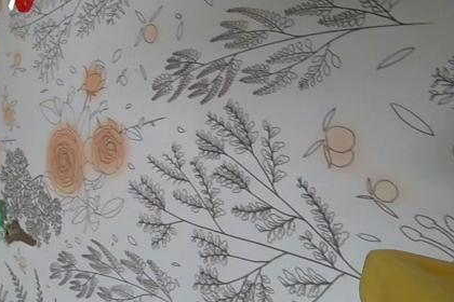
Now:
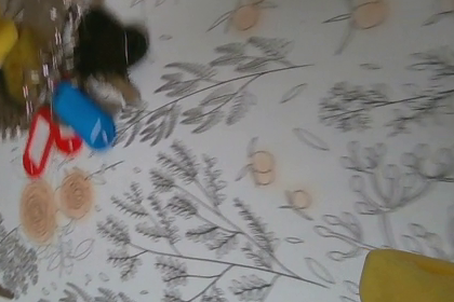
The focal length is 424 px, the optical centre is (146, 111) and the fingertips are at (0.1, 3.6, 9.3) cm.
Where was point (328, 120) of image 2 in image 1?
[441, 97]
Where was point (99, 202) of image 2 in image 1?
[134, 159]
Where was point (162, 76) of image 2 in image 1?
[223, 22]
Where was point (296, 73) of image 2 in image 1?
[403, 33]
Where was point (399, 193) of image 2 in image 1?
out of view
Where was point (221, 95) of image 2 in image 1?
[295, 52]
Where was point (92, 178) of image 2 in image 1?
[127, 132]
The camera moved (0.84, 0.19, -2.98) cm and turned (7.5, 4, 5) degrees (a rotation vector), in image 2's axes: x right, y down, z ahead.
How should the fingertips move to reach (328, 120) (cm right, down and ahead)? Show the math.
In image 1: (441, 97)
Lens distortion: small
Without the rotation = (441, 97) rotated by (-7.5, -4, -5) degrees = (399, 129)
Shift in x = 399 − 328 = 71 px
Pixels from centre = 399 − 146 = 253 px
Depth = (focal length × move right − pixels from centre × move ahead) ÷ shift = (424 × 0.84 − 253 × (-2.98)) ÷ 71 = (356.16 − (-753.94)) ÷ 71 = 1110.1 ÷ 71 = 15.6 cm
Right of the camera = (x − centre x) × depth ÷ focal length = (328 − 146) × 15.6 ÷ 424 = 6.7 cm
Down from the camera = (y − centre y) × depth ÷ focal length = (120 − 111) × 15.6 ÷ 424 = 0.3 cm
Offset = (right, down, depth) − fingertips = (6.7, 0.3, 15.6) − (0.1, 3.6, 9.3) = (6.6, -3.3, 6.3) cm
Is that point where the fingertips would close? no
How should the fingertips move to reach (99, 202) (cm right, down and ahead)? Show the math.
In image 1: (134, 159)
Lens distortion: small
Without the rotation = (134, 159) rotated by (-7.5, -4, -5) degrees = (110, 219)
Shift in y = 219 − 202 = 17 px
Pixels from centre = 219 − 111 = 108 px
Depth = (focal length × move down − pixels from centre × move ahead) ÷ shift = (424 × 0.19 − 108 × (-2.98)) ÷ 17 = (80.56 − (-321.84)) ÷ 17 = 402.4 ÷ 17 = 23.7 cm
Right of the camera = (x − centre x) × depth ÷ focal length = (99 − 146) × 23.7 ÷ 424 = -2.6 cm
Down from the camera = (y − centre y) × depth ÷ focal length = (202 − 111) × 23.7 ÷ 424 = 5.1 cm
Offset = (right, down, depth) − fingertips = (-2.6, 5.1, 23.7) − (0.1, 3.6, 9.3) = (-2.7, 1.5, 14.4) cm
Is that point where the fingertips would close? no
